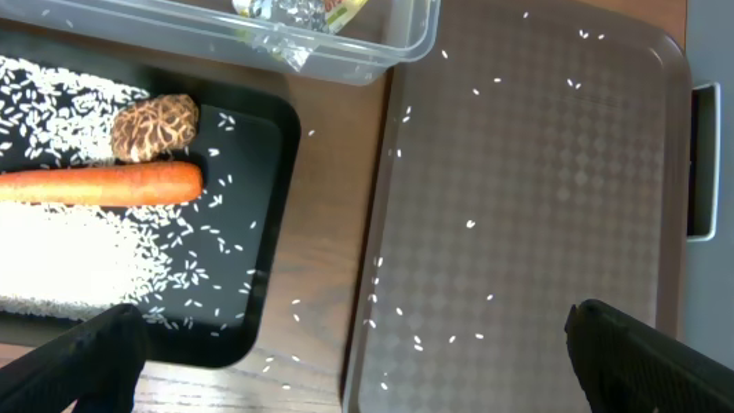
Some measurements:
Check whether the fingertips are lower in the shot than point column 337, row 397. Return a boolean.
false
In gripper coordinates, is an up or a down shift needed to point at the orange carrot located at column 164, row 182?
down
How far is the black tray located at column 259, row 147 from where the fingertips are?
261 mm
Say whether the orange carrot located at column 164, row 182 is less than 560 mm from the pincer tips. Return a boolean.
true
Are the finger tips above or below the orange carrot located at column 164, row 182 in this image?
below
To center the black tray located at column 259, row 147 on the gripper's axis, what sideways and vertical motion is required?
75 mm left, 64 mm down
